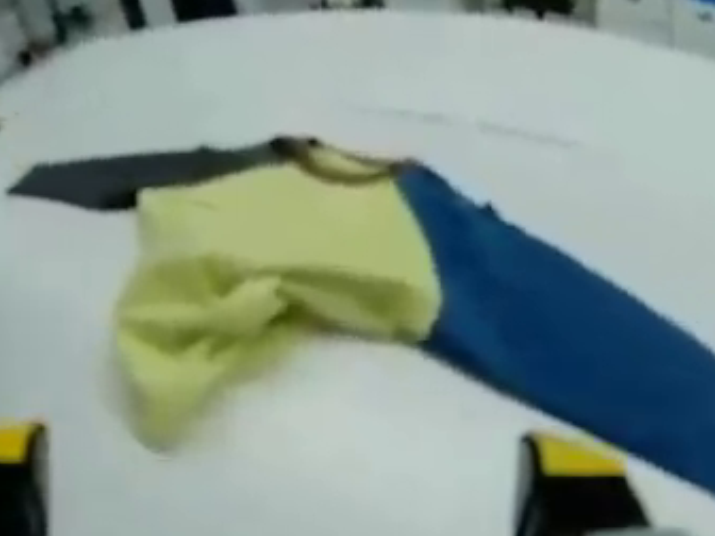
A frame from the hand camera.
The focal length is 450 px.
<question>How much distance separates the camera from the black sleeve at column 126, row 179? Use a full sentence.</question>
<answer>The picture puts the black sleeve at column 126, row 179 at a depth of 488 millimetres.</answer>
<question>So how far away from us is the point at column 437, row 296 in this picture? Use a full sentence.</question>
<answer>Looking through the camera, the point at column 437, row 296 is about 301 millimetres away.</answer>
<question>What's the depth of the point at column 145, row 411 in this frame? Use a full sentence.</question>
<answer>The estimated depth of the point at column 145, row 411 from the camera is 228 millimetres.</answer>
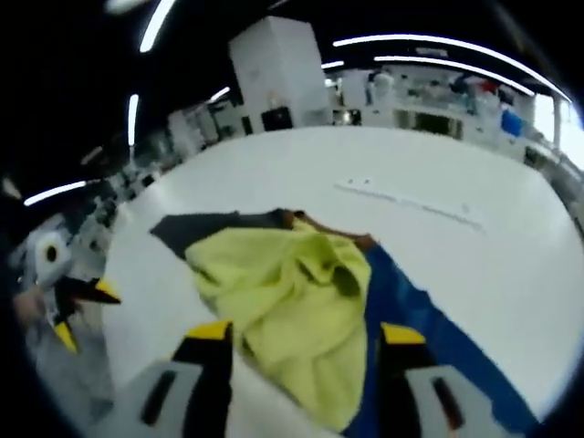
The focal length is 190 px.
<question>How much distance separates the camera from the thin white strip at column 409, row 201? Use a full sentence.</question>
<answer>The picture puts the thin white strip at column 409, row 201 at a depth of 294 millimetres.</answer>
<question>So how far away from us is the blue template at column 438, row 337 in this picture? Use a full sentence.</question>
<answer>Looking through the camera, the blue template at column 438, row 337 is about 128 millimetres away.</answer>
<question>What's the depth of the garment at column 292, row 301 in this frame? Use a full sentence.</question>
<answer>The estimated depth of the garment at column 292, row 301 from the camera is 171 millimetres.</answer>
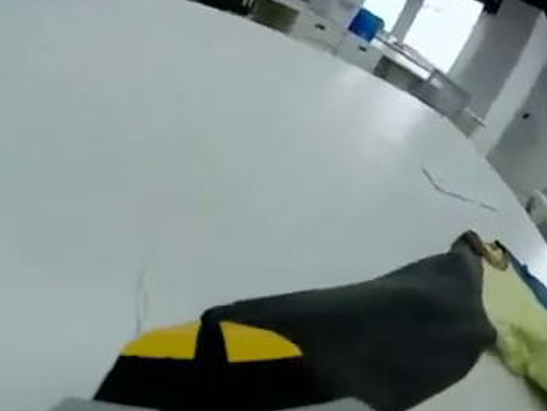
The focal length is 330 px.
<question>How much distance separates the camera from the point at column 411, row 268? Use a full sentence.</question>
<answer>The picture puts the point at column 411, row 268 at a depth of 302 millimetres.</answer>
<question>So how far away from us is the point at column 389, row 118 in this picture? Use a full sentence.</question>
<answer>Looking through the camera, the point at column 389, row 118 is about 666 millimetres away.</answer>
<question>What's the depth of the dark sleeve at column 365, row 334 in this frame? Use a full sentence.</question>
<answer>The estimated depth of the dark sleeve at column 365, row 334 from the camera is 213 millimetres.</answer>
